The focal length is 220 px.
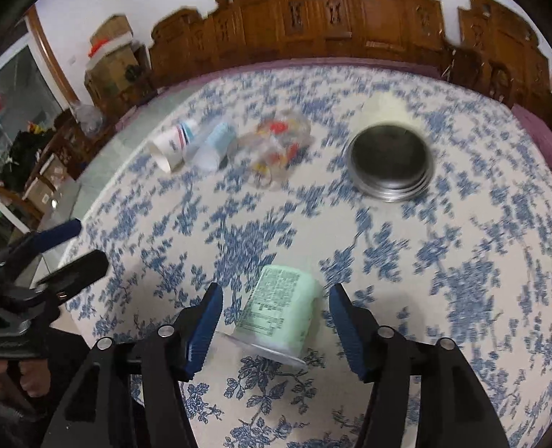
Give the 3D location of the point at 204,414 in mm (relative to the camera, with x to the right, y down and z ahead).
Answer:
(-63, 165, 132)

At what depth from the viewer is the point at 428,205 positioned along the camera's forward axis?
201 millimetres

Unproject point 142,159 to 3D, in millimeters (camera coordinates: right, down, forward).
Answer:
(-300, -148, 420)

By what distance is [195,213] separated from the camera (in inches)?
10.71

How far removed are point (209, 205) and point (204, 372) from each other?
19.4cm

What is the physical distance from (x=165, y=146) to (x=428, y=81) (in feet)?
2.109

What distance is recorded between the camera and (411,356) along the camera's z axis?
0.061m

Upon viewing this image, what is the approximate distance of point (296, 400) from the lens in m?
0.131

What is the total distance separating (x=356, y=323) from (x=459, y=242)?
0.589 ft

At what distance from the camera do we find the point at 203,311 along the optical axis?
0.090 metres

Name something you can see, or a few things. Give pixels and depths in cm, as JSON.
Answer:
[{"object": "pale green plastic cup", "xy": [280, 311], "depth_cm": 13.1}]

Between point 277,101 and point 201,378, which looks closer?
point 201,378

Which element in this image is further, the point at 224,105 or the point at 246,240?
the point at 224,105

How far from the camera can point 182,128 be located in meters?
0.330

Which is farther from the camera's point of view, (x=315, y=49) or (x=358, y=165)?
(x=315, y=49)

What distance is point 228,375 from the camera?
0.503 feet

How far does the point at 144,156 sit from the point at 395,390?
1.803 ft

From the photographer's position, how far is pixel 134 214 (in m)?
0.310
